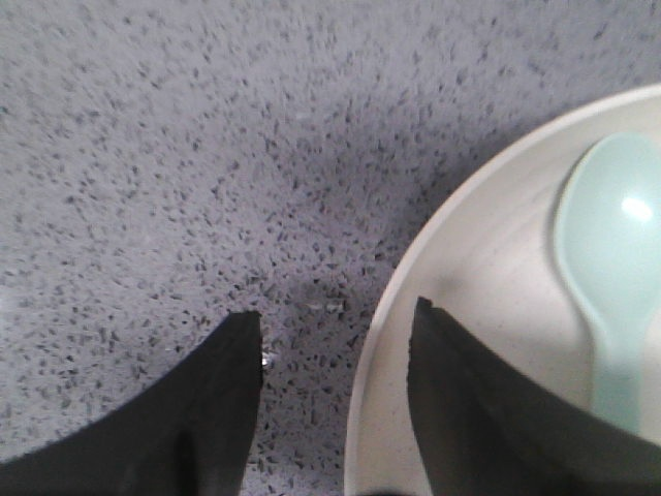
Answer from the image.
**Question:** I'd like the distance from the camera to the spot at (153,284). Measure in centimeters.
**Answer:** 16.3 centimeters.

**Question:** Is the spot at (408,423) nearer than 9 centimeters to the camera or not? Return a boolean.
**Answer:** False

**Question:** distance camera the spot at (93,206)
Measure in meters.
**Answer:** 0.168 meters.

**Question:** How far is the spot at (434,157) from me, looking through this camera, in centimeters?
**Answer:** 16.1 centimeters.

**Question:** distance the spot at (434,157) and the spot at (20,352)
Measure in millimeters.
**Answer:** 146 millimeters.

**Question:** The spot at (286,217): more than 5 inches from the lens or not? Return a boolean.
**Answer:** True

